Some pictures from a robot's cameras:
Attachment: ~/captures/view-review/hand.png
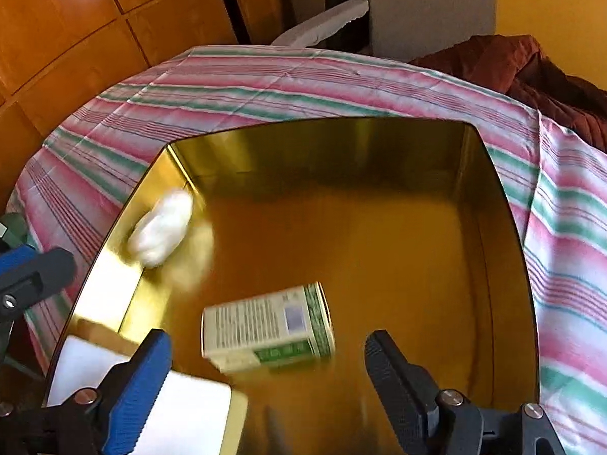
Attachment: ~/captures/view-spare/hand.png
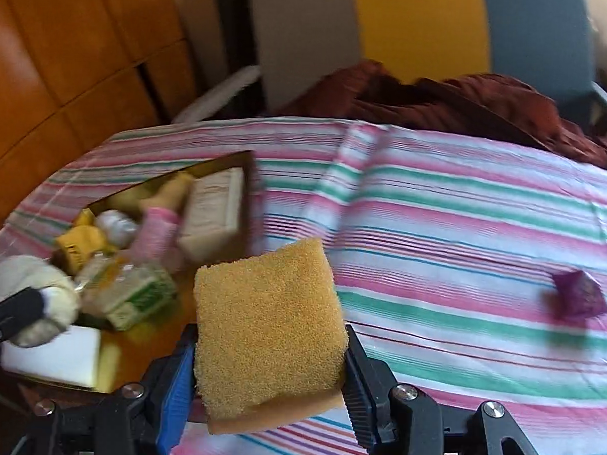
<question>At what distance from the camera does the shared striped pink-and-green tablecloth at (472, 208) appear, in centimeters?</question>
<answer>about 27.1 cm</answer>
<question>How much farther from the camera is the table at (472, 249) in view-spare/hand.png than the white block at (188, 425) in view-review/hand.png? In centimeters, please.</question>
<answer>9.5 cm</answer>
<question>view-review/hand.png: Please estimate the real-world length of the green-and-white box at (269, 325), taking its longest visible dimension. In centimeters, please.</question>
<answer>about 7.3 cm</answer>
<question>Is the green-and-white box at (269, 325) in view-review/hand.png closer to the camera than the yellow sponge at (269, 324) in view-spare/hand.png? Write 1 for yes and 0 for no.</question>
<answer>0</answer>
